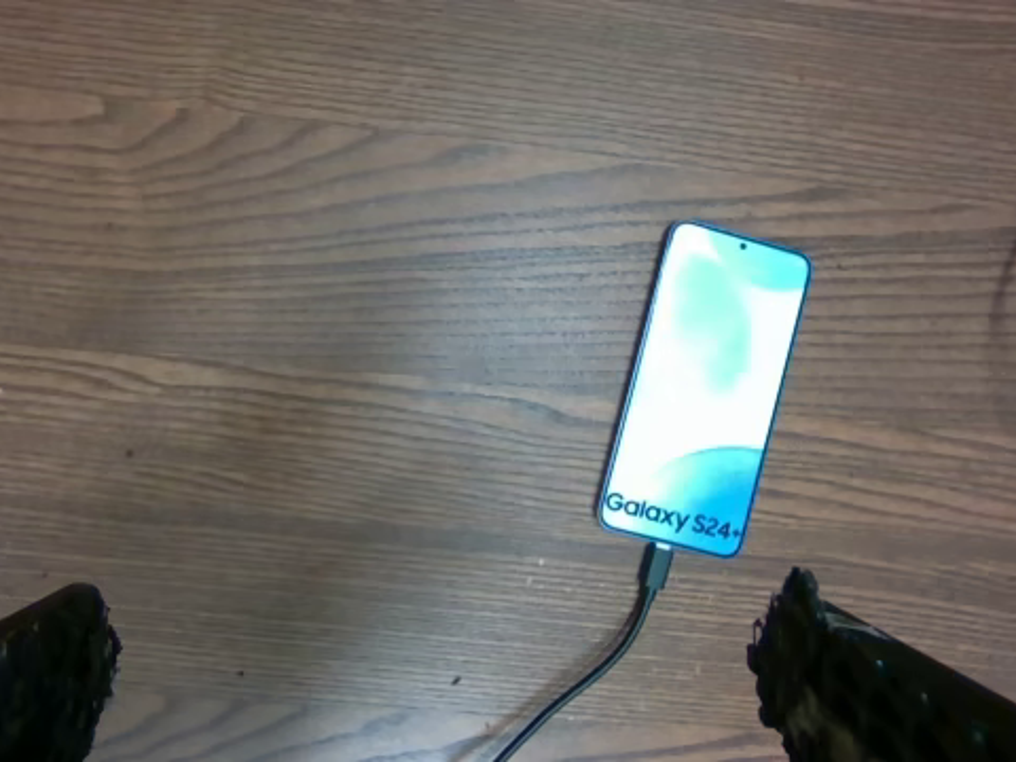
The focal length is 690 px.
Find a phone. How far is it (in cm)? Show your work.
Pixel: (731, 282)
Edges: (665, 542), (743, 239)
Size in the image = √((743 − 665)² + (542 − 239)²) = 313 px
Actual size ≈ 15.5 cm
Distance = focal length × actual size ÷ size in the image = 690 × 15.5 ÷ 313 = 34.2 cm
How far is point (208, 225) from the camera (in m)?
0.331
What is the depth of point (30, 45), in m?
0.326
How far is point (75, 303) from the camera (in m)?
0.326
